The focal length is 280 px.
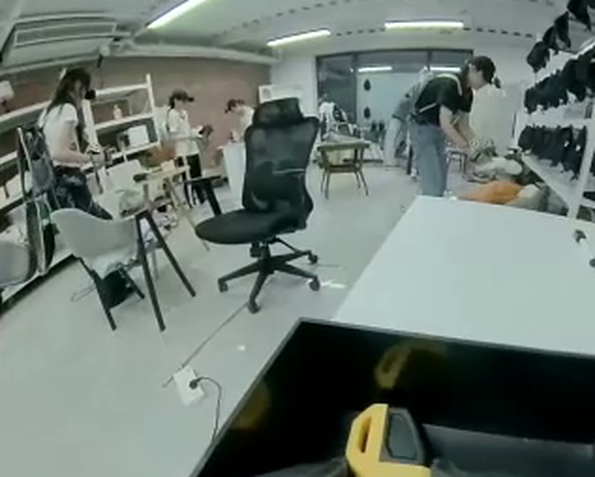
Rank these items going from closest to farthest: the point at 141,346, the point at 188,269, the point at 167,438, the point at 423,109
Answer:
the point at 167,438, the point at 141,346, the point at 423,109, the point at 188,269

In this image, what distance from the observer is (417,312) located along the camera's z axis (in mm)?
193

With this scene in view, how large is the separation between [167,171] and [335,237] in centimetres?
145.0

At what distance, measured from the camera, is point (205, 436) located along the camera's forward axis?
3.125 ft

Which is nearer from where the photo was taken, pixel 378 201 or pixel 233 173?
pixel 378 201

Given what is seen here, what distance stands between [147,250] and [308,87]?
5494 mm

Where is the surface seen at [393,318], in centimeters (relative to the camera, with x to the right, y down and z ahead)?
(6.8, 5.6, 19.2)

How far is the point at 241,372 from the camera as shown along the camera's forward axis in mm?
1237

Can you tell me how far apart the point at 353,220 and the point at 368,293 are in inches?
109.04

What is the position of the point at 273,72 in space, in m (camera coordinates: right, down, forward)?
(-0.665, -3.566, 6.273)

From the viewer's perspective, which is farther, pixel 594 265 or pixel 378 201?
pixel 378 201

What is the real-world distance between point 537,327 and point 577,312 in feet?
0.168

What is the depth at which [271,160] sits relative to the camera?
1.928 metres

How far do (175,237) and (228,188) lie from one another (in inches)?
100.93

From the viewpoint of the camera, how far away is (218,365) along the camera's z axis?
1313mm

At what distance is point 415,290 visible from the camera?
22.2 centimetres

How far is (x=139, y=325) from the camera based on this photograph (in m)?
1.785

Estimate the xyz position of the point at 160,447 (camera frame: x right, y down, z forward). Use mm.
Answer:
(-607, 761, 943)

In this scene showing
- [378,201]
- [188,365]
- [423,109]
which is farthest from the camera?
[378,201]

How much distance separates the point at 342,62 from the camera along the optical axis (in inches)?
221.38

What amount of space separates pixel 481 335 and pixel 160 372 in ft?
5.131

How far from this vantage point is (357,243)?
2.375 meters

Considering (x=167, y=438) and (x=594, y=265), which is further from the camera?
(x=167, y=438)
